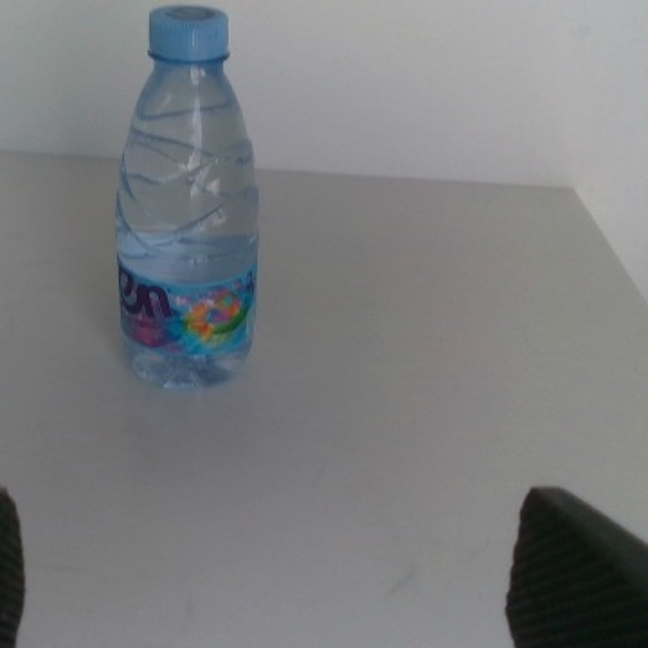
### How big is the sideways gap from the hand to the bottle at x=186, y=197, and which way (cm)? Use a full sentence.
Taken left-right from the claw, the bottle at x=186, y=197 is located 2.4 cm left.

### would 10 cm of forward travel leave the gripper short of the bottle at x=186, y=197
Yes.

